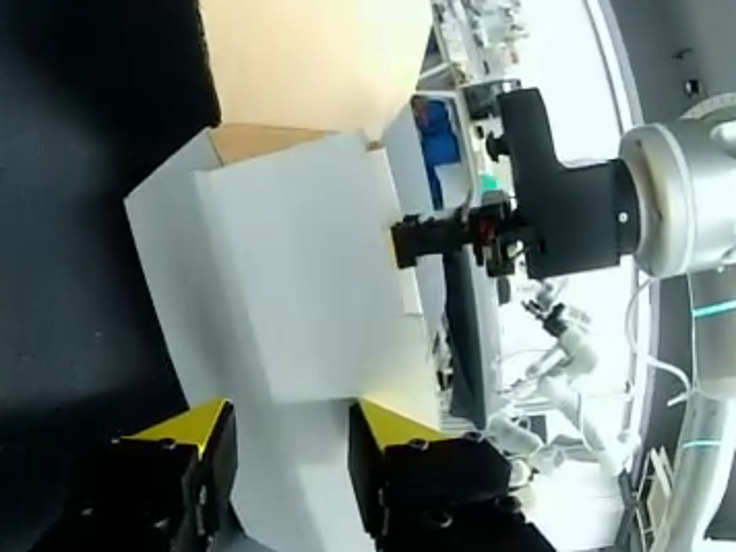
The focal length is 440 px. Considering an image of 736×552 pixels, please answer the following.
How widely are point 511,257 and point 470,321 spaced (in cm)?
116.4

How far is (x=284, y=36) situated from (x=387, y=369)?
9.6cm

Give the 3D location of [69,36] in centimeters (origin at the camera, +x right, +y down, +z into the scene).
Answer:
(-8.9, -7.3, 9.5)

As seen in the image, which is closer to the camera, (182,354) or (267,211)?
(267,211)

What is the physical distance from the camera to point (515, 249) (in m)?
0.245

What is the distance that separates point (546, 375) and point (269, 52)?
1.557m

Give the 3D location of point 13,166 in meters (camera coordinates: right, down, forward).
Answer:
(-0.087, -0.026, 0.080)

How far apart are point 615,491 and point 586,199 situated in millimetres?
6302

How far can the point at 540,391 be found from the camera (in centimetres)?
145.5

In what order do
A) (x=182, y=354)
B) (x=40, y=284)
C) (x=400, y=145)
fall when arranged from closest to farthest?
(x=40, y=284)
(x=182, y=354)
(x=400, y=145)

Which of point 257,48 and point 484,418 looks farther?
point 484,418

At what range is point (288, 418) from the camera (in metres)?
0.117

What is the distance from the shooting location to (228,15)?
0.081m

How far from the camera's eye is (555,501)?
4.801 metres

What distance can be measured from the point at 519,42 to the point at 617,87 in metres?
1.199

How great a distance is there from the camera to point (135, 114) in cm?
12.4

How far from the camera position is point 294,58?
0.388 ft

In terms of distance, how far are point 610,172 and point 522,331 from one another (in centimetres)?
384.6

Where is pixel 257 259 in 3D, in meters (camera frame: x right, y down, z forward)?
(-0.028, -0.004, 0.107)

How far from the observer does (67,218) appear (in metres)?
0.097

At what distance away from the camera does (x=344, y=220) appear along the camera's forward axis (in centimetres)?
10.7

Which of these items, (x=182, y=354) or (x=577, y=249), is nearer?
(x=182, y=354)

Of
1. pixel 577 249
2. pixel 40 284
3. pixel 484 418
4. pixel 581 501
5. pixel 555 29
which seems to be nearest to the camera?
pixel 40 284
